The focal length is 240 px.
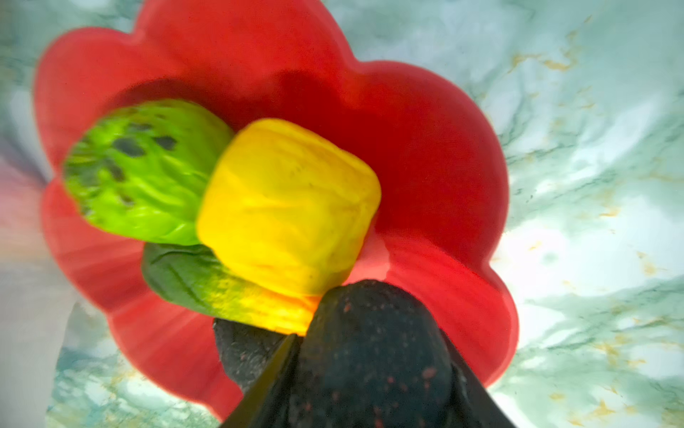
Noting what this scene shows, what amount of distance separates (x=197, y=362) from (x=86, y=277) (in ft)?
0.290

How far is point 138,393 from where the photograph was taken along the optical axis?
0.282 m

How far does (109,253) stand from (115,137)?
110 millimetres

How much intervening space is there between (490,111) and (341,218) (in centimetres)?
9.5

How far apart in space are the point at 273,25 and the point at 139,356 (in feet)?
0.712

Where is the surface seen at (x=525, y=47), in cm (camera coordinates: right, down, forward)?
(7.6, -7.0, 11.1)

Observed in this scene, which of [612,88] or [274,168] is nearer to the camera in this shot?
[274,168]

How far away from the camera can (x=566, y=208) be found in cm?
13.2

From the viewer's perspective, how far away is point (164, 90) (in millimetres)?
115

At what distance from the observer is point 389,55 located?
121 mm

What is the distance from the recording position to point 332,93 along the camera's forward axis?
10.3cm

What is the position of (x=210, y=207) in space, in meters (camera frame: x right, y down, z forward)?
(-0.055, 0.000, 0.087)

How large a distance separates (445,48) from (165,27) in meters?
0.119

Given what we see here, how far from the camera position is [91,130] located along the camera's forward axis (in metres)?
0.091

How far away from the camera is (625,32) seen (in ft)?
0.340

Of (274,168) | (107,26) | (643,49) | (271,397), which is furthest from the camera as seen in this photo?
(107,26)

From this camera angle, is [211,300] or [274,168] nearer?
[274,168]

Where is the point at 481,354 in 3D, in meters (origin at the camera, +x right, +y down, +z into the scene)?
(0.058, 0.066, 0.116)

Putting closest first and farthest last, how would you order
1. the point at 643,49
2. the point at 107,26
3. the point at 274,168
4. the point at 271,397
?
the point at 271,397 → the point at 274,168 → the point at 643,49 → the point at 107,26

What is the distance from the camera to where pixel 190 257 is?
0.132m

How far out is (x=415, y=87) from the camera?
0.270 ft

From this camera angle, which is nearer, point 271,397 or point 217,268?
point 271,397

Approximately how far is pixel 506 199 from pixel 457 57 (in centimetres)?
7.3
